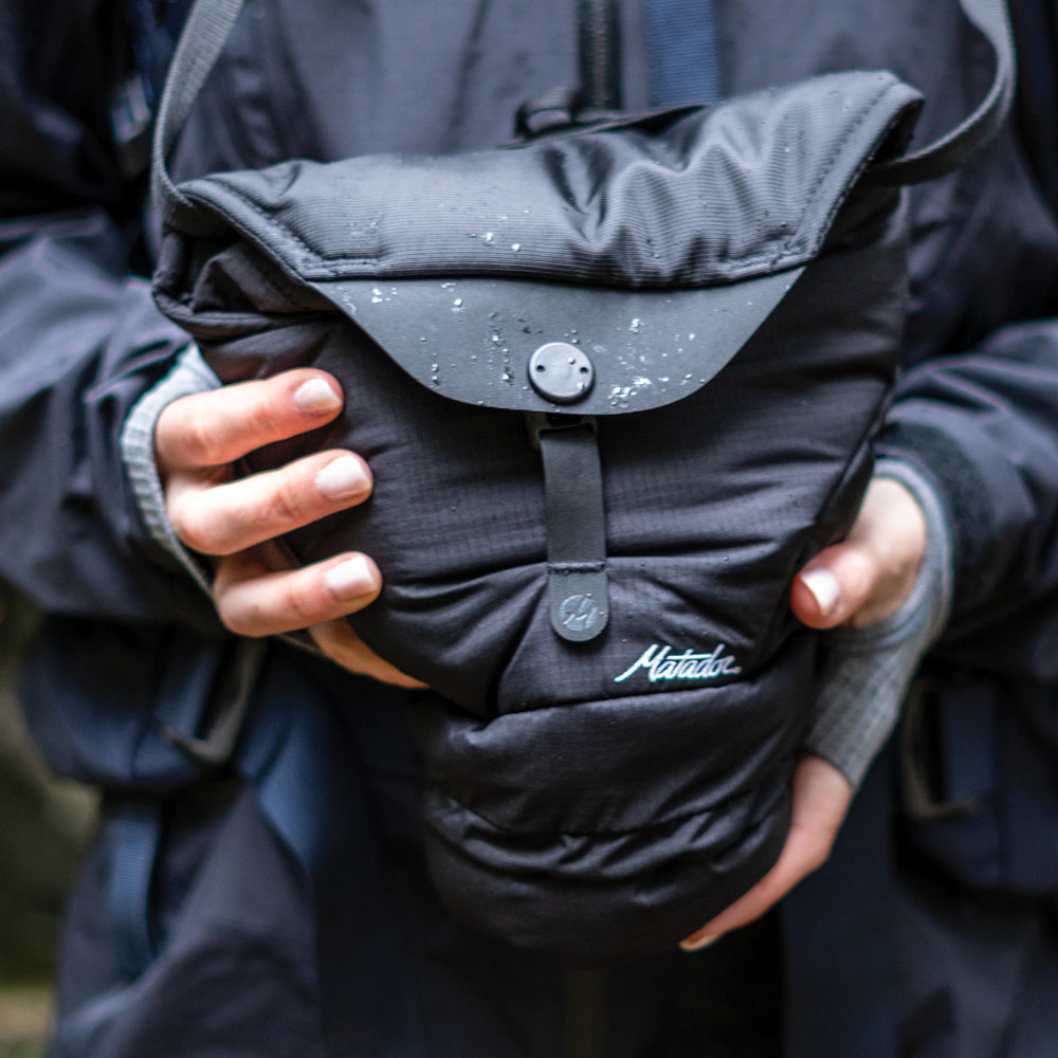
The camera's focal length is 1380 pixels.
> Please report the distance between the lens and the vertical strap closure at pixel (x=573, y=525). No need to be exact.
Roughly 37 centimetres.
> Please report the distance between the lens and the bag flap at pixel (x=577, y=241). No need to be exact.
Roughly 36 centimetres.
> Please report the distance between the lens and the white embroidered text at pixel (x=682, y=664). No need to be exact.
Roughly 38 centimetres.
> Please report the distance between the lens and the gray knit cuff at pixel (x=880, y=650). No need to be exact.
Roughly 45 centimetres.
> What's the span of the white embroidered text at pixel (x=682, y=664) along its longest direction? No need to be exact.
It's 3 centimetres long.
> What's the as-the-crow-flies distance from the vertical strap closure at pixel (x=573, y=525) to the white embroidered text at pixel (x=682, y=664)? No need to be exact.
That's roughly 5 centimetres.
